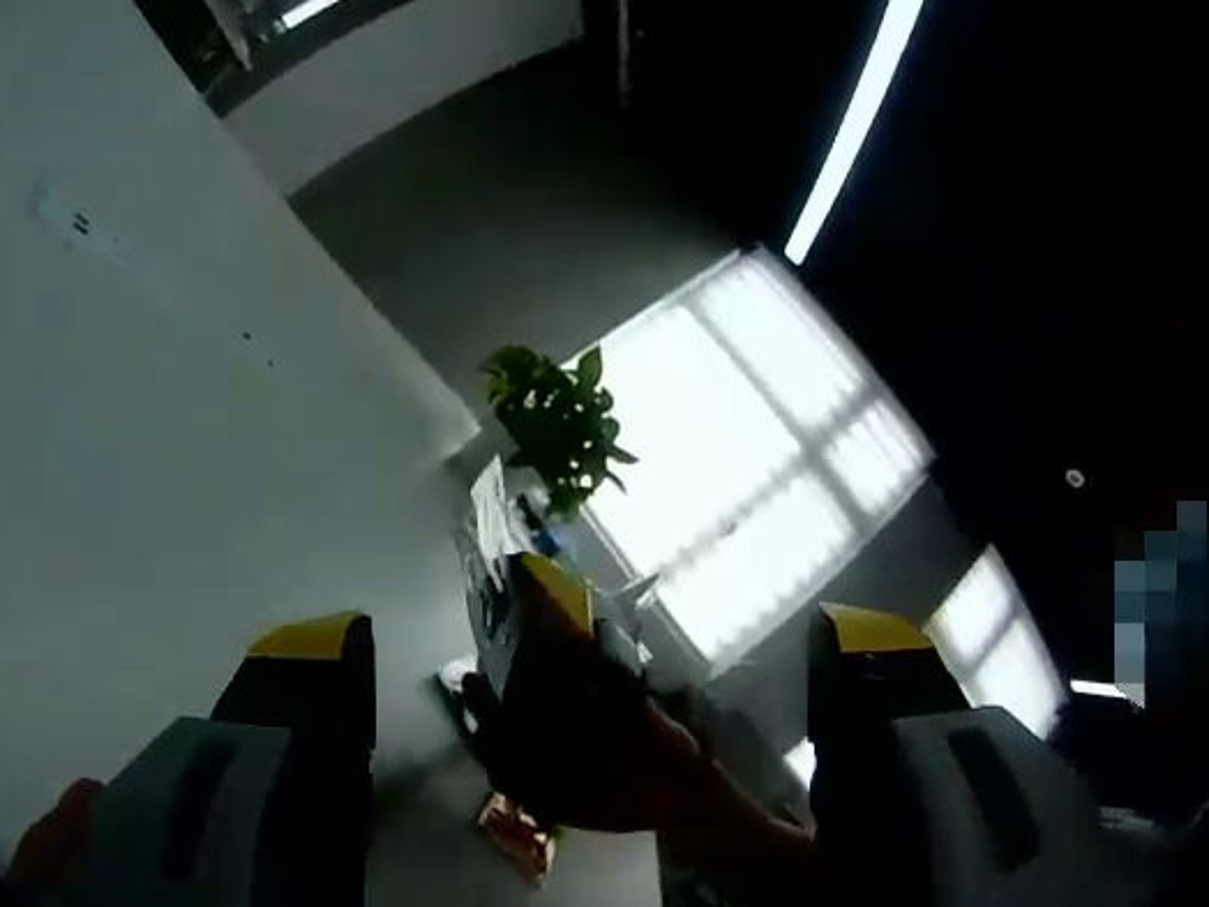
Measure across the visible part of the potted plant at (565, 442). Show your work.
True span ≈ 31.3 cm
Opposite edges: (536, 354), (584, 498)
Span in the image = √((584 − 536)² + (498 − 354)²) = 152 px
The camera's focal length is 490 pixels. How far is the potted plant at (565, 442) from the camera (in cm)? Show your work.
Depth = focal length × true span / span in the image = 490 × 31.3 / 152 = 100.9 cm
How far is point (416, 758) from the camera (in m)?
0.208
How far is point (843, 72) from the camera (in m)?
1.573
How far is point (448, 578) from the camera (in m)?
0.488
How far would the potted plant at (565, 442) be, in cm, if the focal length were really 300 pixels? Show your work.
Depth = focal length × true span / span in the image = 300 × 31.3 / 152 = 61.8 cm
